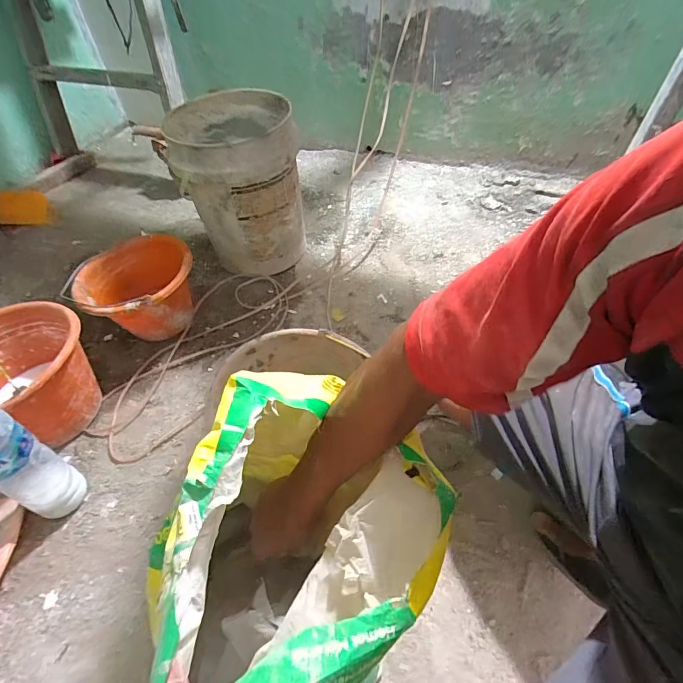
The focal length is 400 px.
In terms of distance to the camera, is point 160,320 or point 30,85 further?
point 30,85

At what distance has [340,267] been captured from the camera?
43.84 inches

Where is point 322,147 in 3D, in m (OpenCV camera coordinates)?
(-0.075, -0.761, 1.568)

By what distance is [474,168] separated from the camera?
54.34 inches

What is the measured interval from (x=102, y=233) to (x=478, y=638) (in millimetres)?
1428

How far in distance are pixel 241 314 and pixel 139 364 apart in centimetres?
26.6

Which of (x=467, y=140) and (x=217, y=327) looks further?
(x=467, y=140)

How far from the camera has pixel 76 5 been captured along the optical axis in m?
1.387

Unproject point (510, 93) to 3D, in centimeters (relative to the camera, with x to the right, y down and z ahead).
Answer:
(49.8, -73.4, 118.1)

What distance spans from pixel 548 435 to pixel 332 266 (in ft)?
2.438

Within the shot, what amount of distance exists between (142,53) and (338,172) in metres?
0.687

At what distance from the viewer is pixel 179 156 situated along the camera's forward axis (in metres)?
0.852

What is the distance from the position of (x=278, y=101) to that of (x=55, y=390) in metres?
0.793

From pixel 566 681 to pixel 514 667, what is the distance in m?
0.248

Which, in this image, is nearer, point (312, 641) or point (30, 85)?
point (312, 641)

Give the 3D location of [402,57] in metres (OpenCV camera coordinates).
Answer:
(0.185, -0.860, 1.211)

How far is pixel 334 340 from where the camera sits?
28.04 inches

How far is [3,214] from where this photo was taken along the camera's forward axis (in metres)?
1.282

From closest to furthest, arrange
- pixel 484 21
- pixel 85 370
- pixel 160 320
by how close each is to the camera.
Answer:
1. pixel 85 370
2. pixel 160 320
3. pixel 484 21

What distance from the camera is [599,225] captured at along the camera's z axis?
0.194 m

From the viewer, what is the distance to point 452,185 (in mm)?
1355

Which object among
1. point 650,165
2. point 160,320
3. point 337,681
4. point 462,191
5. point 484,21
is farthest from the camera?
point 462,191

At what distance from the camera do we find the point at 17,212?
128.7 cm
